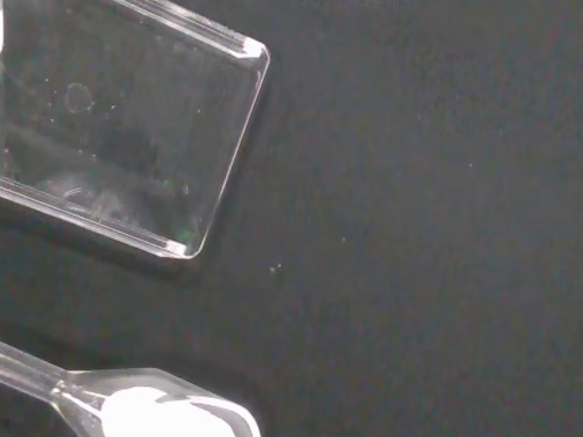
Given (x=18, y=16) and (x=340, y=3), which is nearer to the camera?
(x=18, y=16)

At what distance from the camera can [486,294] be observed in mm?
348

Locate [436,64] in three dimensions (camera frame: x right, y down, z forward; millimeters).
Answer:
(65, -70, 370)

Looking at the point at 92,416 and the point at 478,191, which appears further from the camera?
the point at 478,191

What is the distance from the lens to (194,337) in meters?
0.30

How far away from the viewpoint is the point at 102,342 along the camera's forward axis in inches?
11.61

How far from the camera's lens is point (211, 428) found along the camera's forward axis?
0.29 m

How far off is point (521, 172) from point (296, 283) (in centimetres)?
12.1

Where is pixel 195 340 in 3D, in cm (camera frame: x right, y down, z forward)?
(-3.5, 4.5, 30.5)

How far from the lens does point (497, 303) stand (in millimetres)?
349

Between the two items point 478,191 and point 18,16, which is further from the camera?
point 478,191

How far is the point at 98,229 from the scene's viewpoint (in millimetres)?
304

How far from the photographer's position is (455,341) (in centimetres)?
33.8

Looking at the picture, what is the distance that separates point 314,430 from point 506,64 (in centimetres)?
19.2

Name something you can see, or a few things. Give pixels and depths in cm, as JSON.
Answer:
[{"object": "scoop", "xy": [165, 432], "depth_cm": 28.5}]

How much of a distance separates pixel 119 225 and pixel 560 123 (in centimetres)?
21.0

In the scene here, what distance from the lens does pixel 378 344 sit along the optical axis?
0.33 meters

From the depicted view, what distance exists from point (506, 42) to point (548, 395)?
0.16 meters
